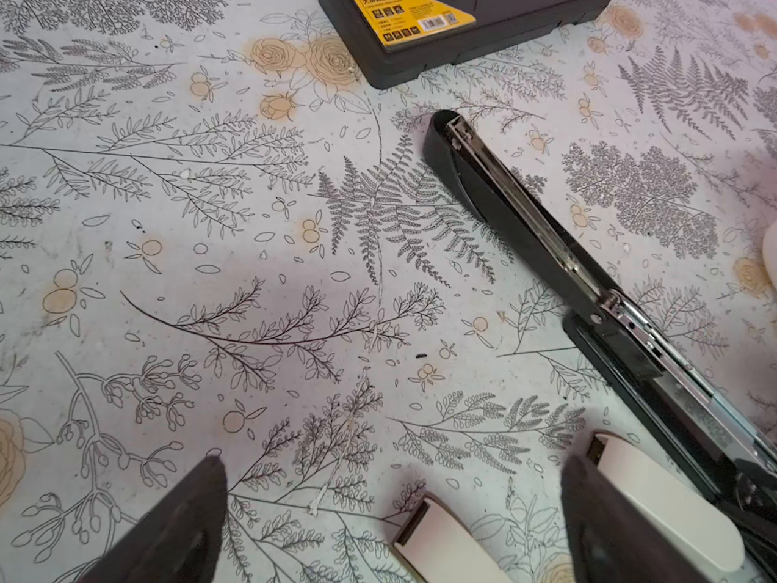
The in-plane displacement between the gripper axis and the yellow label at (403, 15) amounts to 0.8 centimeters to the right and 9.2 centimeters up.
For the fingertips to be even with the yellow label at (403, 15), the arm must advance 25.0 centimeters.
